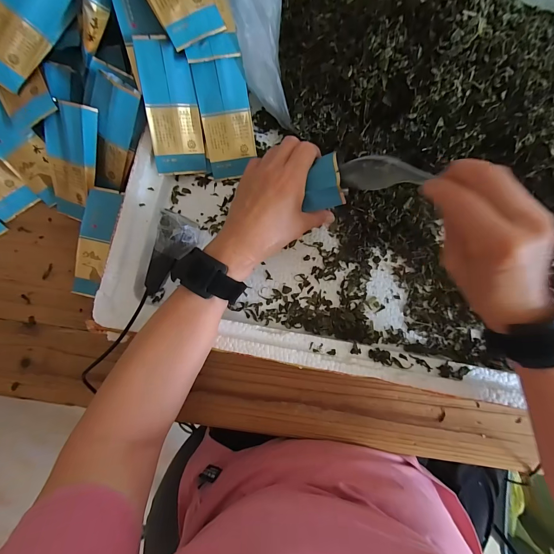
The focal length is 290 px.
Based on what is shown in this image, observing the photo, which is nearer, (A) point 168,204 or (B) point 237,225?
(B) point 237,225

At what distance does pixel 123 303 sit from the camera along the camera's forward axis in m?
0.31

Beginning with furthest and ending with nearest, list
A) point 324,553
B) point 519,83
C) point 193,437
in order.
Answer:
point 193,437, point 519,83, point 324,553

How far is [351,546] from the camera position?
0.19m

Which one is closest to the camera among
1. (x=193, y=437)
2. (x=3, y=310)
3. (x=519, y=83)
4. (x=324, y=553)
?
(x=324, y=553)

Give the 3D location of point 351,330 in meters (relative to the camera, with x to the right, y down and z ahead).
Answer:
(0.080, 0.058, 0.311)

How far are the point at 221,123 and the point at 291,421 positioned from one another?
0.35 m

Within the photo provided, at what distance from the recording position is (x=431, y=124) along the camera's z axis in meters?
0.28

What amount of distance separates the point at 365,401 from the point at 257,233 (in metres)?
0.22

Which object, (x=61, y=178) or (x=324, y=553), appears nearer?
(x=324, y=553)

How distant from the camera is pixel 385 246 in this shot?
33.2 cm

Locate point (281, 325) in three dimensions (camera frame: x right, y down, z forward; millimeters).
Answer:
(5, 54, 321)

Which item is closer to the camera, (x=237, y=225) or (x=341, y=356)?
(x=237, y=225)

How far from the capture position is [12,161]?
0.35 meters

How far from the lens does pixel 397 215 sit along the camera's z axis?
321 millimetres

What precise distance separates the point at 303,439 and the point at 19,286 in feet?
1.26

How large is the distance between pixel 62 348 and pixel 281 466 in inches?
11.22

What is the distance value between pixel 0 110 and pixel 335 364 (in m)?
0.46

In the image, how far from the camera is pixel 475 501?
366 millimetres

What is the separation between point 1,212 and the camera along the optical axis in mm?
364

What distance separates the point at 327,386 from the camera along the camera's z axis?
0.33 m

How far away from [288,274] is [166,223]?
14.0cm

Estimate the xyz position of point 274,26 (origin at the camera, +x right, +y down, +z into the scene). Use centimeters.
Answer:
(-0.2, -26.1, 30.3)
